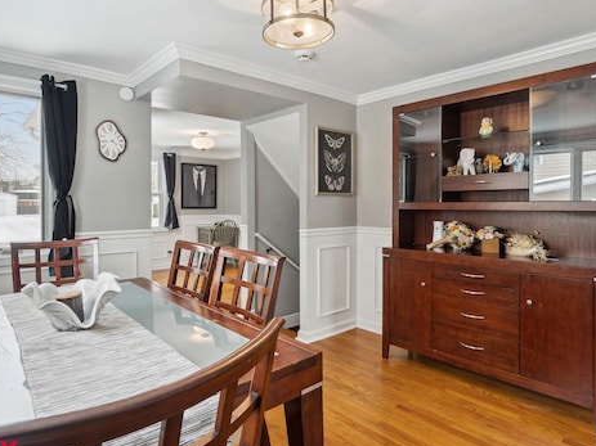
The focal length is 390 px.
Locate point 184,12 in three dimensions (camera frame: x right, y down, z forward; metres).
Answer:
(-0.64, -1.19, 2.15)

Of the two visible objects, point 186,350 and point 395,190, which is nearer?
point 186,350

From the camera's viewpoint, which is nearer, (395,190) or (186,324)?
(186,324)

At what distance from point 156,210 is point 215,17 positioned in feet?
18.4

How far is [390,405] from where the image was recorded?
2464 mm

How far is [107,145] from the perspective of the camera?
3163 mm

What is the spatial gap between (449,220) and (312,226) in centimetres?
118

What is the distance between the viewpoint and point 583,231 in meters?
2.59

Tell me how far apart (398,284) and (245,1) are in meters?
2.23

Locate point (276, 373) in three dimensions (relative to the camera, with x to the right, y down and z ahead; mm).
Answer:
(-63, 423, 1109)

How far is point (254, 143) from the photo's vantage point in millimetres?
4099

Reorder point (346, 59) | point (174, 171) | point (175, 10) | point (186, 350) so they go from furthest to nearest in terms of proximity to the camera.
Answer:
point (174, 171), point (346, 59), point (175, 10), point (186, 350)

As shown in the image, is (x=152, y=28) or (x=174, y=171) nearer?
(x=152, y=28)

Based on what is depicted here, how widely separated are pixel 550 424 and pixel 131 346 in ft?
7.64

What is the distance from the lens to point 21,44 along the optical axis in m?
2.57

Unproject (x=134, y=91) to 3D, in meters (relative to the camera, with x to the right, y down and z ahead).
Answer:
(-1.40, -1.12, 3.26)

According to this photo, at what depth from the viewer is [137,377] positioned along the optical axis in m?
1.07

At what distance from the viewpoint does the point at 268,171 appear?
424 centimetres

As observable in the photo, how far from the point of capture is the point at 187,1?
204 cm

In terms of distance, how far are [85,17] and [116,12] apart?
0.21m

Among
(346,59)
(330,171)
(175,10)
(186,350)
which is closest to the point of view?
(186,350)

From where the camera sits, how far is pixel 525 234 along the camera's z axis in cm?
285

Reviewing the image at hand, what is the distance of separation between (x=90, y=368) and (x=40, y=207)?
7.94 feet
